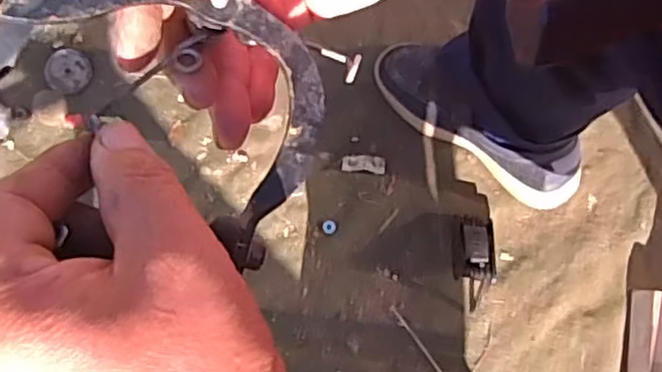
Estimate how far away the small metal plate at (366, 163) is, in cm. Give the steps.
Endpoints: (340, 162), (386, 166)
Actual size ≈ 5.6 cm
Size in pixels = √((386 - 340)² + (166 - 162)²) = 46 px
Focal length ≈ 670 px
Distance from the camera = focal length · actual size / size in pixels = 670 · 5.6 / 46 = 81.6 cm
